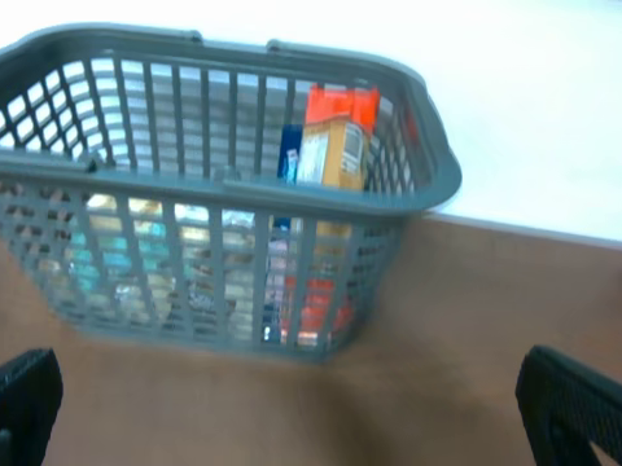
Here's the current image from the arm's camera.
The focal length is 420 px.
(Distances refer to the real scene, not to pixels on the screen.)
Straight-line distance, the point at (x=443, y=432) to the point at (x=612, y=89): fifty centimetres.
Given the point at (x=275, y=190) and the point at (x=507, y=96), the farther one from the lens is the point at (x=507, y=96).
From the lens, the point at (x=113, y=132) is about fifty-six centimetres away.
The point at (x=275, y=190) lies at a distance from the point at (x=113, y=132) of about thirty-eight centimetres.
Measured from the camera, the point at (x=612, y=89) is fifty-eight centimetres away.
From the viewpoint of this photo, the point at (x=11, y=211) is thirty-five centimetres away.
